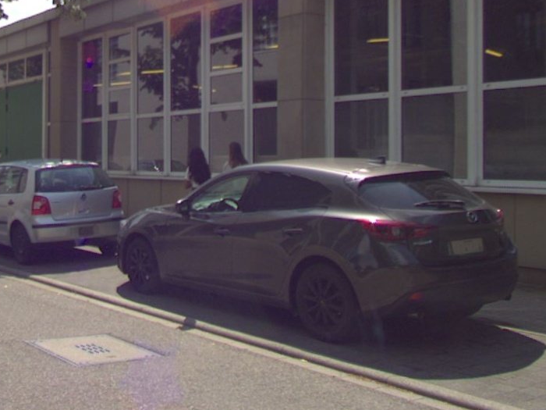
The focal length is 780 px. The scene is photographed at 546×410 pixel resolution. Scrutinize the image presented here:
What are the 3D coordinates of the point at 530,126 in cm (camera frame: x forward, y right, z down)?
(1141, 327, -103)

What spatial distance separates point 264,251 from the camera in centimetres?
712

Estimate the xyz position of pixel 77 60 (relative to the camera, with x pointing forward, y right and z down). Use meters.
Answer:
(17.54, -4.49, -3.24)

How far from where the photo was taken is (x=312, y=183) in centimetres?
688

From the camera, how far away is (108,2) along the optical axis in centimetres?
1544

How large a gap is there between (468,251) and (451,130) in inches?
213

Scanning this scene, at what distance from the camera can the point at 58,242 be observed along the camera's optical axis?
10.5 m

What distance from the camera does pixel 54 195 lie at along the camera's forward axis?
1051cm

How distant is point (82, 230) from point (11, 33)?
10138 millimetres

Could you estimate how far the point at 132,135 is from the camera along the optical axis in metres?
15.9

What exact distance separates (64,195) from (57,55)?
25.0 ft

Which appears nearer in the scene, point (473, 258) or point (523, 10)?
point (473, 258)

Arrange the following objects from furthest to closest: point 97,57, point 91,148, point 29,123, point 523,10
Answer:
point 523,10
point 29,123
point 91,148
point 97,57

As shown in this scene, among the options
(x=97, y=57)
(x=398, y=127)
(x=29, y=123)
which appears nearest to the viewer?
(x=398, y=127)

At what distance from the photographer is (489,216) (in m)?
6.74

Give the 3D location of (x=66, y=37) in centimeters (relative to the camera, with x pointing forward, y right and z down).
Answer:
(1727, -467, -374)

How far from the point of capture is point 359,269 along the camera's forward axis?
21.0 ft

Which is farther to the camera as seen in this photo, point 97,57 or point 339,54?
point 97,57

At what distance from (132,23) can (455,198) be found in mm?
10583

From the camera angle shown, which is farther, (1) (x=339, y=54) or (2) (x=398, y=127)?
(1) (x=339, y=54)

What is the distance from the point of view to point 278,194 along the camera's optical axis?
7045 millimetres

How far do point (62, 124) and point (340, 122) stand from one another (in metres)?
7.70

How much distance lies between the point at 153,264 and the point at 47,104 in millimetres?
11781
